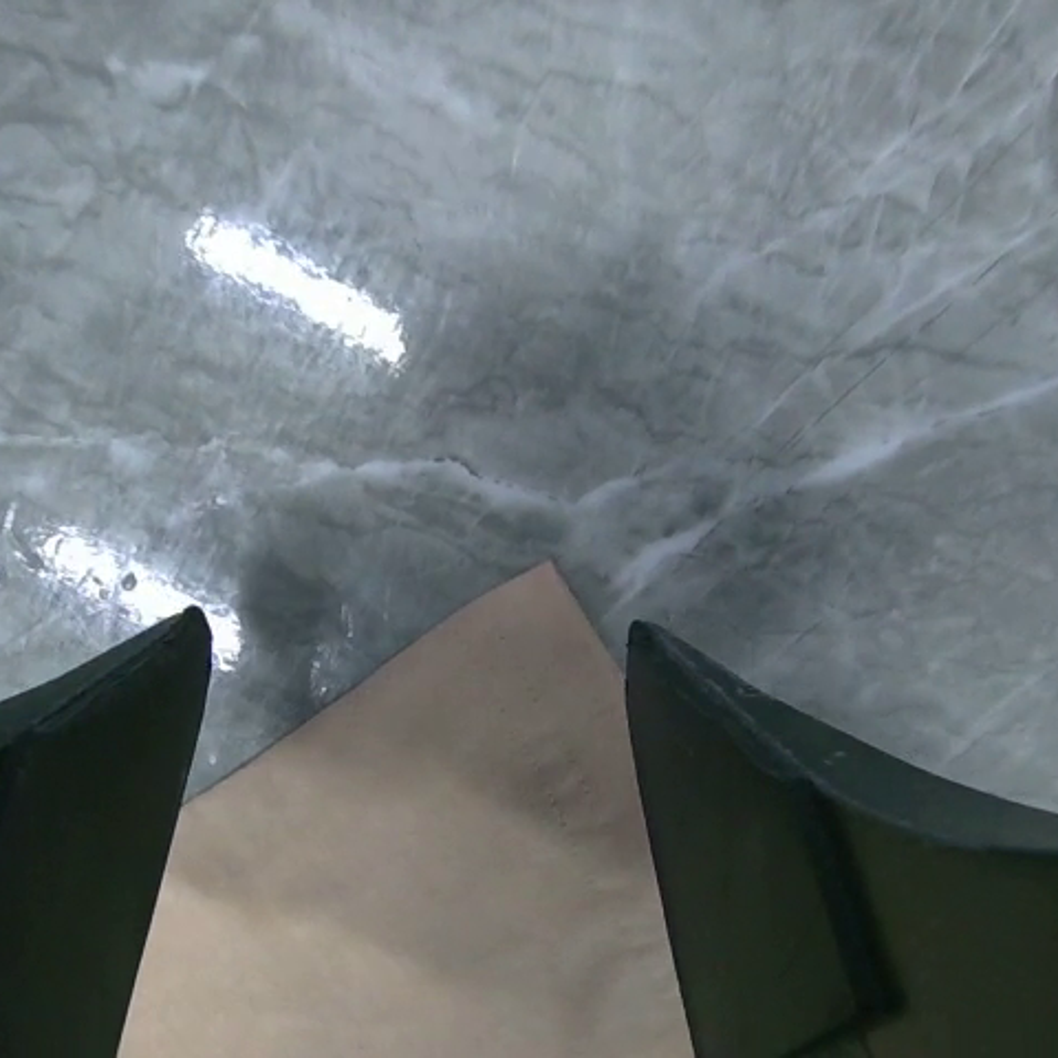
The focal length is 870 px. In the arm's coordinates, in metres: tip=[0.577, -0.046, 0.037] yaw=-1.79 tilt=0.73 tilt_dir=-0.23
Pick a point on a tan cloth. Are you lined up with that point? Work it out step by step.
Tan cloth: pixel (419, 882)
Spot straight below the gripper: (417, 613)
Offset right in the picture ≈ 0.001 m
Offset up in the picture ≈ -0.058 m
Picture right, in the arm's axes = (cos(yaw), sin(yaw)) = (cos(-1.79), sin(-1.79)) = (-0.217, -0.976)
Picture up, in the arm's axes = (-sin(yaw), cos(yaw)) = (0.976, -0.217)
Move = offset right * picture right + offset up * picture up = 0.001 * (-0.217, -0.976) + (-0.058) * (0.976, -0.217) = (-0.057, 0.012) m
New position = tip + move = (0.577, -0.046) + (-0.057, 0.012) = (0.520, -0.034) m
Distance to move = sqrt((-0.057)^2 + 0.012^2) = 0.058 m
Lined up (within 0.02 m)? 0.058 >= 0.02, so no
